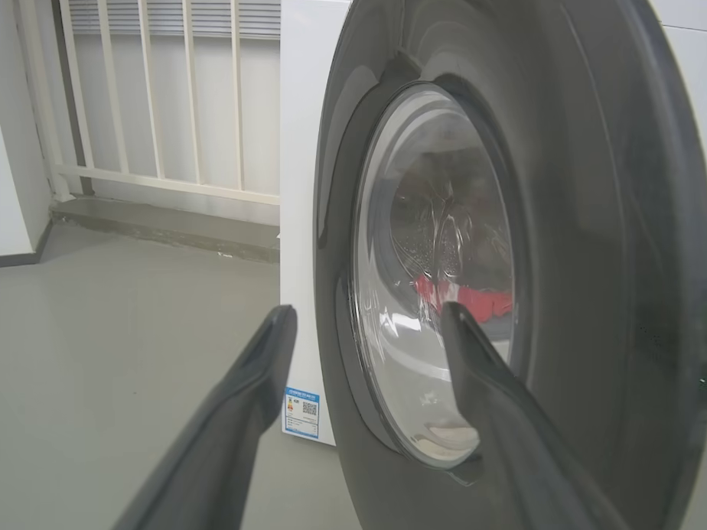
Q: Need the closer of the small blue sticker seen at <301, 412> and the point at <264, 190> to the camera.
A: small blue sticker seen at <301, 412>
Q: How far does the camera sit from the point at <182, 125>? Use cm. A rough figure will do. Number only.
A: 123
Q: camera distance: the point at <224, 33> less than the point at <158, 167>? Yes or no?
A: Yes
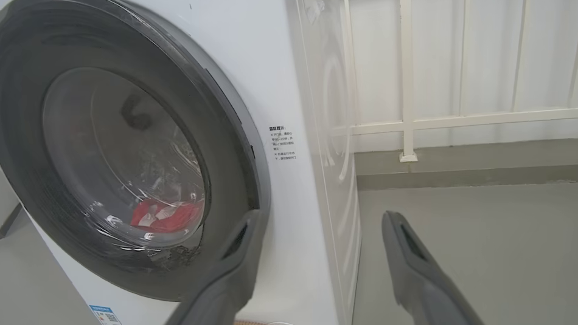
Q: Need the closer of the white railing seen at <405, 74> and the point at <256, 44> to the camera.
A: point at <256, 44>
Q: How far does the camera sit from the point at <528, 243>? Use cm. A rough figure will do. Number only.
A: 71
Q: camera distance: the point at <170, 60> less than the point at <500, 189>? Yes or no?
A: Yes
